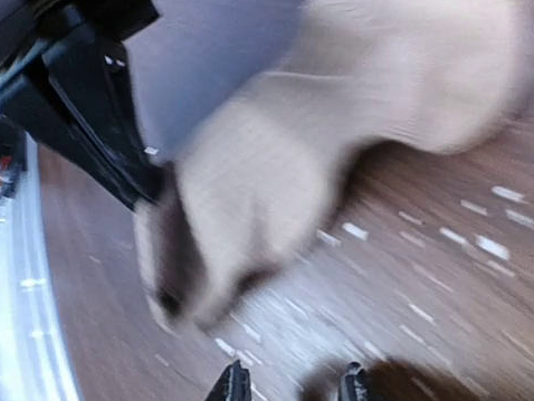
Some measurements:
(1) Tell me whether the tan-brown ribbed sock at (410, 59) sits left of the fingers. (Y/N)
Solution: N
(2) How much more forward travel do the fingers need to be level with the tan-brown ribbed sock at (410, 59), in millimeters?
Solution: About 65 millimeters.
